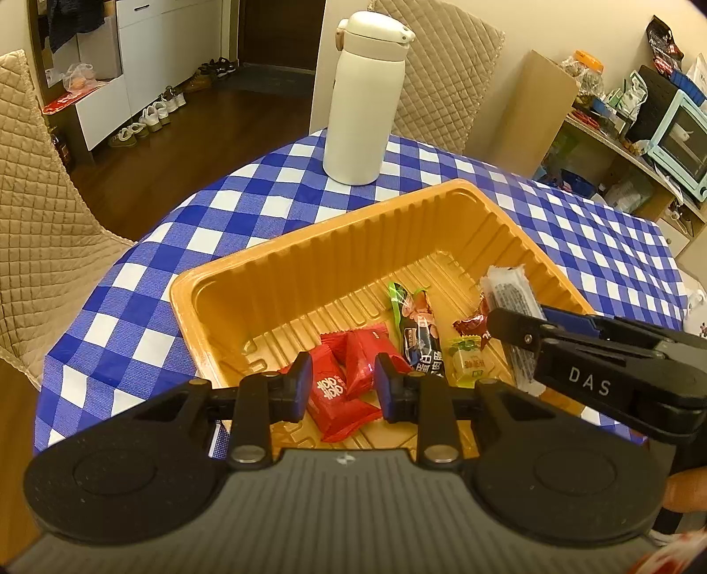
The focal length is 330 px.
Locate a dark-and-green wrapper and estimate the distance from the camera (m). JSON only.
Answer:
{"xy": [415, 322], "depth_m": 0.235}

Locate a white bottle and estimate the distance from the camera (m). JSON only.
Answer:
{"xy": [363, 97], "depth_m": 0.278}

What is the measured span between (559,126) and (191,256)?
903 mm

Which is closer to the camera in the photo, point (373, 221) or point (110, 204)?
point (373, 221)

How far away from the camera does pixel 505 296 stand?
0.19m

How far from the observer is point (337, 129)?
314 mm

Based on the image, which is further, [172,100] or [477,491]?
[172,100]

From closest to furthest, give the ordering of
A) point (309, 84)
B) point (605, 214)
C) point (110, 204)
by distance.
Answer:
point (605, 214)
point (110, 204)
point (309, 84)

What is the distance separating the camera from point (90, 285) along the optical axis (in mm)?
572

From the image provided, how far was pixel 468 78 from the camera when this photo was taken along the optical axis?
849mm

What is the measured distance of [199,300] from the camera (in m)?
0.18

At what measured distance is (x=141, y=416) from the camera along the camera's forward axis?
69mm

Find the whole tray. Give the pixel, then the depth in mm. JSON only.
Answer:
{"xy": [283, 282], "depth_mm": 223}

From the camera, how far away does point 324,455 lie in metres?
0.06

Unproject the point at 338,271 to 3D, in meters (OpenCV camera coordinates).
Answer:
(-0.005, -0.006, 0.249)

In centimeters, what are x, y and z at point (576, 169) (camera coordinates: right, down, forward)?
(98.2, -46.4, 108.7)

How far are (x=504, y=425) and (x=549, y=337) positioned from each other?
0.10m

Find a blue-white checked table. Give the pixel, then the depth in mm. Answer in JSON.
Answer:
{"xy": [146, 264], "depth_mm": 255}

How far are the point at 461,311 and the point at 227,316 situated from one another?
194 mm

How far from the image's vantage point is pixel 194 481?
4.8cm

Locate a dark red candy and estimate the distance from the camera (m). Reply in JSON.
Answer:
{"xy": [470, 324], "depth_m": 0.257}

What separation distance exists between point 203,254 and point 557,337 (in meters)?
0.27

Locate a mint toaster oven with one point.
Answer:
(681,141)
